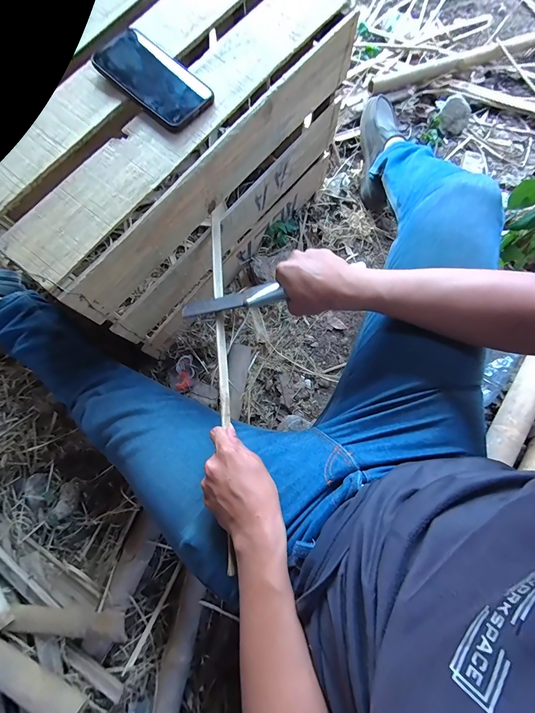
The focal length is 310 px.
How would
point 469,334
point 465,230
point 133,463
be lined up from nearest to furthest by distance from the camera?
point 469,334
point 465,230
point 133,463

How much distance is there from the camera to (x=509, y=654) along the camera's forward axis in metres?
0.15

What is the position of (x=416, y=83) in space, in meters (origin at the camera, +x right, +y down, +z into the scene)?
(0.405, -0.743, 0.837)

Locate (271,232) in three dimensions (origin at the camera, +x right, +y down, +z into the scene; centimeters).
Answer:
(0.8, -28.0, 69.4)

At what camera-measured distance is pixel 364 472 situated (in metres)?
0.35

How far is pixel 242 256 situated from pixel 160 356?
0.29 metres

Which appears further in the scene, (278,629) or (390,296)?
(390,296)

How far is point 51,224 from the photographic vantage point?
0.37 metres

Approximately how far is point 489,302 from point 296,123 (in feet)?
1.41

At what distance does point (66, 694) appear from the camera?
0.49m

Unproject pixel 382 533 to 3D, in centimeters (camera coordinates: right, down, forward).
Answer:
(10.2, 15.7, 27.3)

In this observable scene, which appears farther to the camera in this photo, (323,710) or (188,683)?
(188,683)

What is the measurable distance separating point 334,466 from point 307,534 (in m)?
0.08

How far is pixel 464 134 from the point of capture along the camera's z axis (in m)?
0.81

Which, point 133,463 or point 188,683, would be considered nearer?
point 133,463

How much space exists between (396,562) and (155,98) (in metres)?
0.58

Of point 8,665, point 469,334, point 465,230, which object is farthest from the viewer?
point 8,665

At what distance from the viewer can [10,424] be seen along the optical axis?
2.186 feet

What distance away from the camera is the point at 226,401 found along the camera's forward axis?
0.42 meters

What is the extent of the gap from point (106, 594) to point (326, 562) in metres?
0.49

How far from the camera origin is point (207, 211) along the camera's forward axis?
477 millimetres

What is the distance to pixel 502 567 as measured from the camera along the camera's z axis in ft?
0.63

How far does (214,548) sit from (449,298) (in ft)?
1.31
